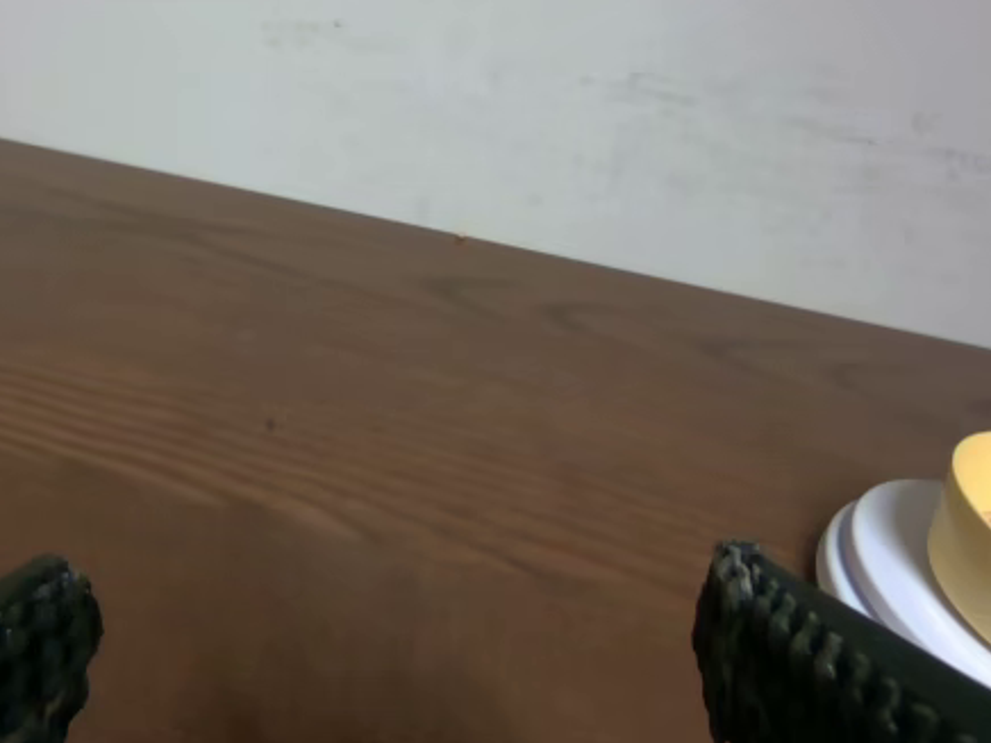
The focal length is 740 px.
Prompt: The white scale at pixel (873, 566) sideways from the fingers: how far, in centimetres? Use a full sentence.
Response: Lining my fingers up with the white scale at pixel (873, 566) takes a sideways move of 20.0 cm right.

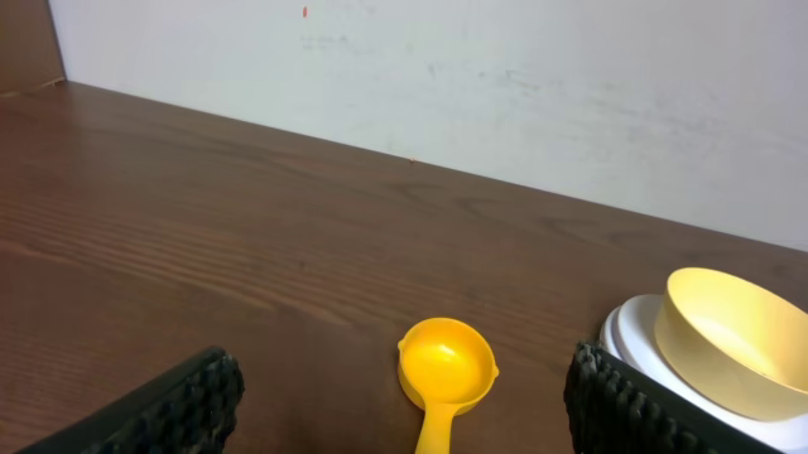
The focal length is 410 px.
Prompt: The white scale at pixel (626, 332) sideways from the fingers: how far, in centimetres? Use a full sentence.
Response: Lining my fingers up with the white scale at pixel (626, 332) takes a sideways move of 17.6 cm right.

